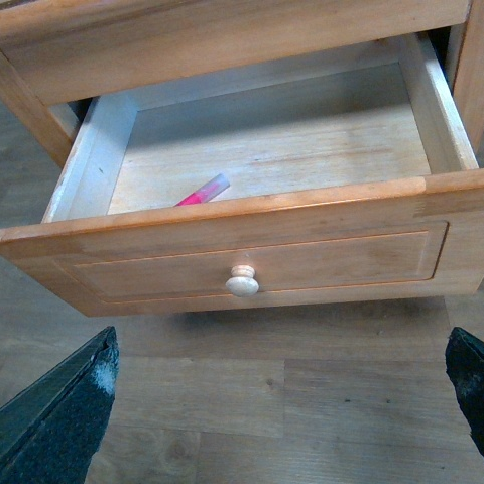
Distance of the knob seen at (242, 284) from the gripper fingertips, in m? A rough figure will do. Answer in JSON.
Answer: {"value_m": 0.20}
